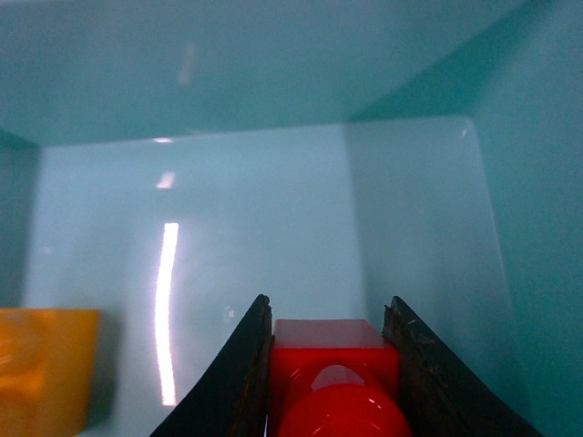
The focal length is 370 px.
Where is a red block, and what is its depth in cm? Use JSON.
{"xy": [332, 368], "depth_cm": 7.4}
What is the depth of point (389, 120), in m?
0.233
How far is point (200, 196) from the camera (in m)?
0.231
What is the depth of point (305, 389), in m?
0.071
